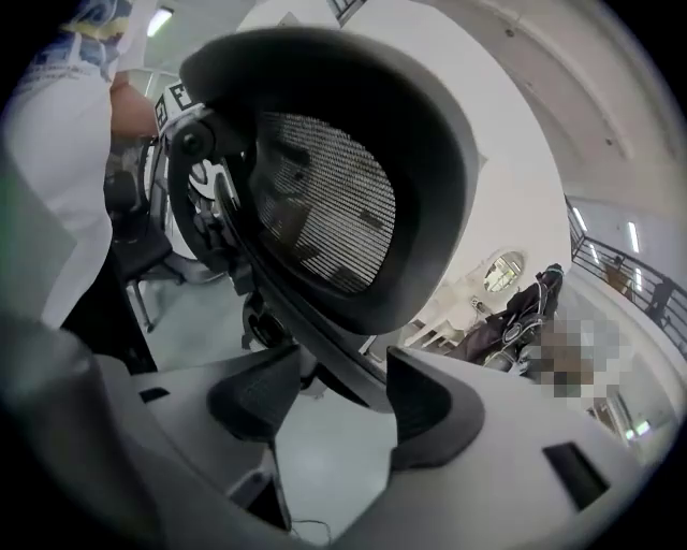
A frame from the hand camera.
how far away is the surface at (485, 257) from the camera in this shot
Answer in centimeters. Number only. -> 142.2
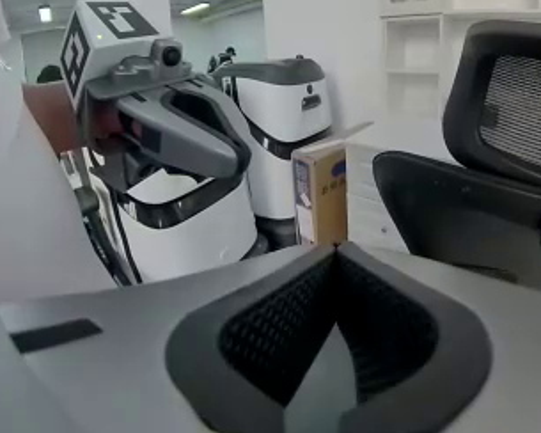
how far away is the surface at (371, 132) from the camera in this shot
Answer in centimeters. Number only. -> 100.9
